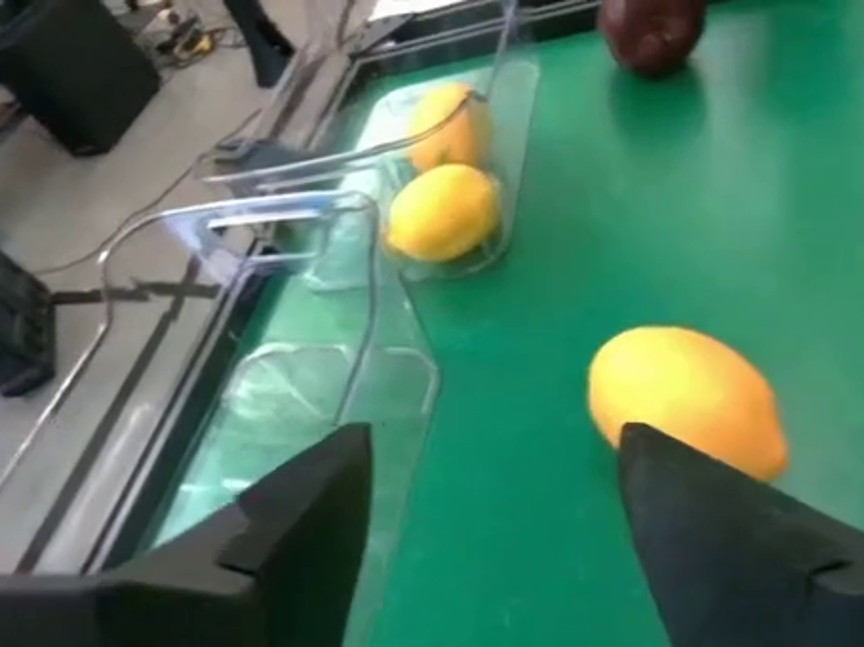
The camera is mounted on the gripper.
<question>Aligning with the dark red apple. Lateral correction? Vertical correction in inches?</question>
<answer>4.7 inches right; 3.9 inches up</answer>
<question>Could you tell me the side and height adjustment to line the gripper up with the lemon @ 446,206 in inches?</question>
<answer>0.5 inches left; 0.4 inches up</answer>
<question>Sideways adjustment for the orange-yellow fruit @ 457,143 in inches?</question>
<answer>0.2 inches left</answer>
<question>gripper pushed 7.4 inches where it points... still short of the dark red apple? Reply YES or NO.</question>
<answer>YES</answer>
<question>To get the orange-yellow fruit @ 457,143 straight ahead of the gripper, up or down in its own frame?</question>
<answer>up</answer>
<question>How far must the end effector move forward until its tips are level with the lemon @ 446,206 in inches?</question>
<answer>10.5 inches</answer>
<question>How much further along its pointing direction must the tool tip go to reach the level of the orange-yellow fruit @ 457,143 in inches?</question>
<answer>12.4 inches</answer>
